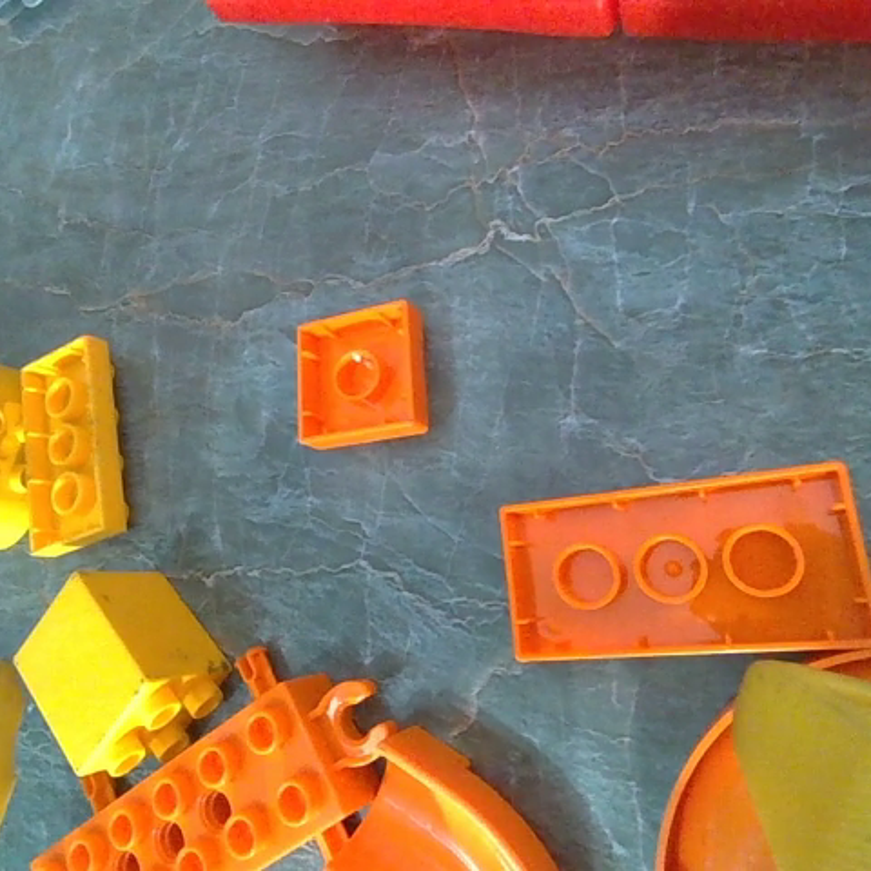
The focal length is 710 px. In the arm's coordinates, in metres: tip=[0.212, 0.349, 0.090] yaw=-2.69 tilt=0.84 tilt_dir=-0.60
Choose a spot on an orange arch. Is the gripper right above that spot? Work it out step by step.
Orange arch: at (443, 806)
Going straight down, the gripper lands at: (520, 664)
Error right in the picture ~ -0.018 m
Error up in the picture ~ -0.029 m
Picture right, in the arm's axes = (cos(yaw), sin(yaw)) = (cos(-2.69), sin(-2.69)) = (-0.900, -0.436)
Picture up, in the arm's axes = (-sin(yaw), cos(yaw)) = (0.436, -0.900)
Move = error right * picture right + error up * picture up = -0.018 * (-0.900, -0.436) + (-0.029) * (0.436, -0.900) = (0.004, 0.034) m
Target = tip + move = (0.212, 0.349) + (0.004, 0.034) = (0.216, 0.383) m
Length of the move = sqrt(0.004**2 + 0.034**2) = 0.034 m
Lined up (within 0.02 m)? 0.034 >= 0.02, so no
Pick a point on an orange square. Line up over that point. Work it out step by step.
Orange square: at (362, 371)
Going straight down, the gripper lands at: (520, 664)
Error right in the picture ~ -0.038 m
Error up in the picture ~ 0.068 m
Picture right, in the arm's axes = (cos(yaw), sin(yaw)) = (cos(-2.69), sin(-2.69)) = (-0.900, -0.436)
Picture up, in the arm's axes = (-sin(yaw), cos(yaw)) = (0.436, -0.900)
Move = error right * picture right + error up * picture up = -0.038 * (-0.900, -0.436) + 0.068 * (0.436, -0.900) = (0.064, -0.045) m
Target = tip + move = (0.212, 0.349) + (0.064, -0.045) = (0.276, 0.304) m
Length of the move = sqrt(0.064**2 + (-0.045)**2) = 0.078 m
Lined up before the move (within 0.02 m)? 0.078 >= 0.02, so no
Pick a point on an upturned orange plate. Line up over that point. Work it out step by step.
Upturned orange plate: at (688, 563)
Going straight down, the gripper lands at: (520, 664)
Error right in the picture ~ 0.033 m
Error up in the picture ~ 0.020 m
Picture right, in the arm's axes = (cos(yaw), sin(yaw)) = (cos(-2.69), sin(-2.69)) = (-0.900, -0.436)
Picture up, in the arm's axes = (-sin(yaw), cos(yaw)) = (0.436, -0.900)
Move = error right * picture right + error up * picture up = 0.033 * (-0.900, -0.436) + 0.020 * (0.436, -0.900) = (-0.021, -0.032) m
Target = tip + move = (0.212, 0.349) + (-0.021, -0.032) = (0.191, 0.317) m
Length of the move = sqrt((-0.021)**2 + (-0.032)**2) = 0.038 m
Lined up before the move (within 0.02 m)? 0.038 >= 0.02, so no
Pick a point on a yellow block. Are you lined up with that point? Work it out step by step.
Yellow block: at (127, 672)
Going straight down, the gripper lands at: (520, 664)
Error right in the picture ~ -0.089 m
Error up in the picture ~ -0.003 m
Picture right, in the arm's axes = (cos(yaw), sin(yaw)) = (cos(-2.69), sin(-2.69)) = (-0.900, -0.436)
Picture up, in the arm's axes = (-sin(yaw), cos(yaw)) = (0.436, -0.900)
Move = error right * picture right + error up * picture up = -0.089 * (-0.900, -0.436) + (-0.003) * (0.436, -0.900) = (0.079, 0.042) m
Target = tip + move = (0.212, 0.349) + (0.079, 0.042) = (0.291, 0.391) m
Length of the move = sqrt(0.079**2 + 0.042**2) = 0.089 m
Lined up (within 0.02 m)? 0.089 >= 0.02, so no
